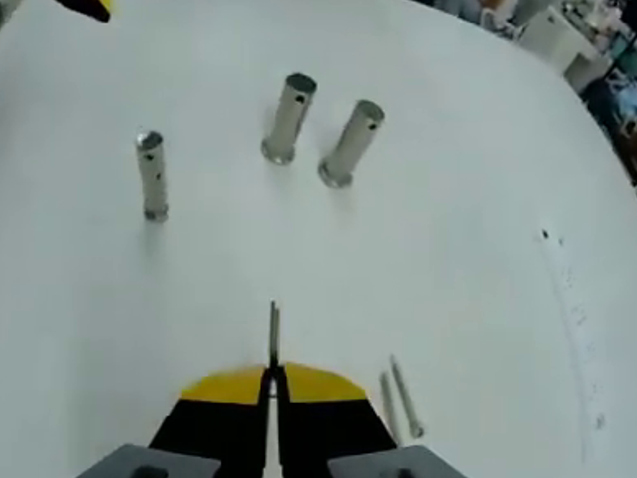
am i right that the point at <433, 223> is further from camera than the point at <238, 357>
Return a boolean.
Answer: true
Between the point at <421, 123> and the point at <516, 0>, what's closest to the camera?
Answer: That's the point at <421, 123>.
Using depth, how far is the point at <421, 123> from the point at <2, 313> (centimetres)?
Answer: I'd say 37.4 centimeters.
Can you estimate how far the point at <433, 223> is from the point at <159, 236> (centimetres)?
Answer: Approximately 19.8 centimeters.
Of the point at <320, 259> and the point at <159, 236>, which one is farther from the camera?
Answer: My answer is the point at <320, 259>.
So how far is the point at <516, 0> from the point at <238, 357> (centimetres)?
Answer: I'd say 234.9 centimeters.
Please report the distance between the lens and the point at <2, 313>. Answer in centimetres.
Answer: 13.1 centimeters or so.
